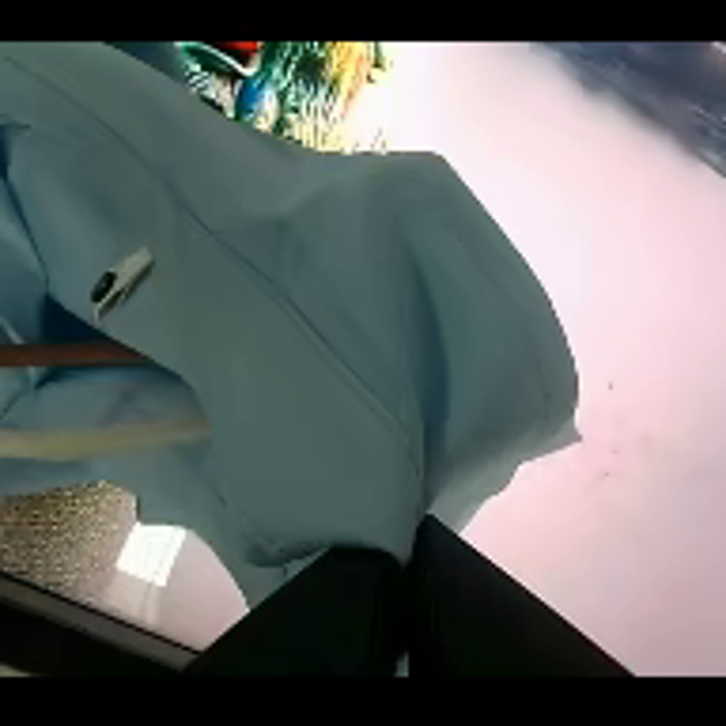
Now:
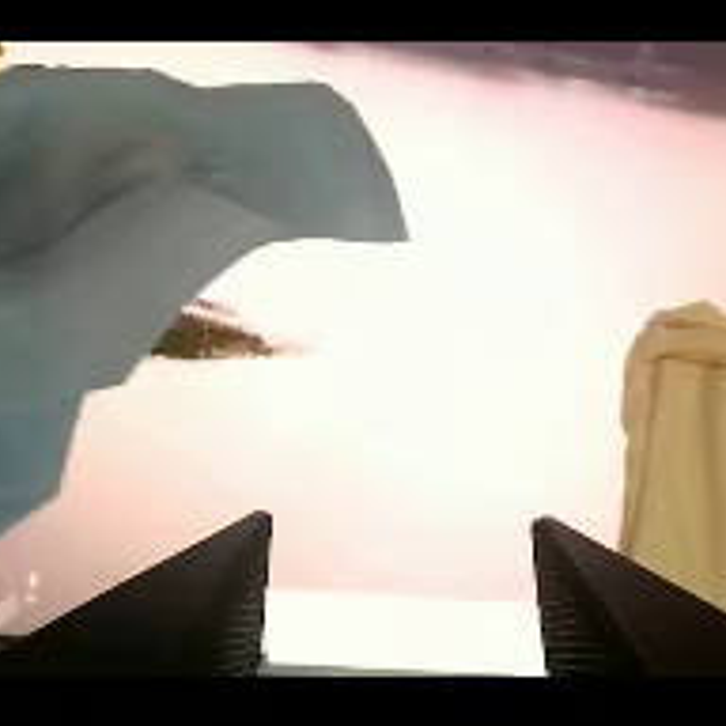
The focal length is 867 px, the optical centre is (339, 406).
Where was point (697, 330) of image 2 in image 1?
out of view
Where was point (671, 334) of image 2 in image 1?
out of view
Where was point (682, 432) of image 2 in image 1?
out of view
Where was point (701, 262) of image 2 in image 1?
out of view
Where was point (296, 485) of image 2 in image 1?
hidden
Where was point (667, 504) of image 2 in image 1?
out of view
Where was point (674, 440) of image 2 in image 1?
out of view
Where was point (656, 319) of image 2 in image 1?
out of view
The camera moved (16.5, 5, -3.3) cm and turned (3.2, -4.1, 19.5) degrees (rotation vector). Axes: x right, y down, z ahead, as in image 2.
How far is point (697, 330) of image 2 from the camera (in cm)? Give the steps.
In image 1: out of view, so can't triangulate
Estimated depth ~ 55.2 cm
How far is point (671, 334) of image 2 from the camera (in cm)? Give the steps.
In image 1: out of view, so can't triangulate
Estimated depth ~ 55.3 cm
